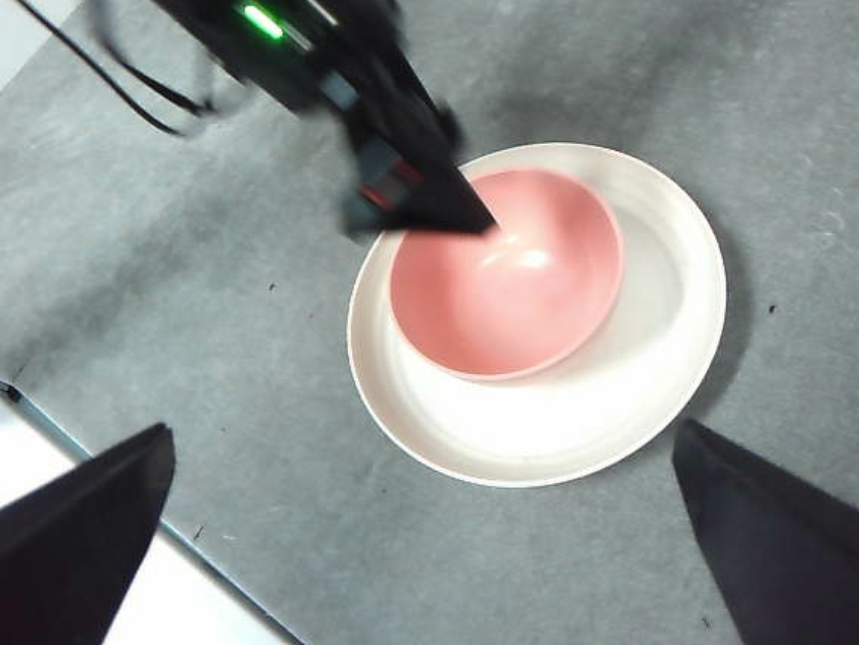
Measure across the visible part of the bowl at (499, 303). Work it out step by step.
Actual size ≈ 12.0 cm
Opposite edges: (417, 350), (602, 201)
Apparent size = √((602 − 417)² + (350 − 201)²) = 238 px
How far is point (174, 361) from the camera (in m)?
0.46
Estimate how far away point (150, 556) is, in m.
0.39
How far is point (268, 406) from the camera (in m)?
0.42
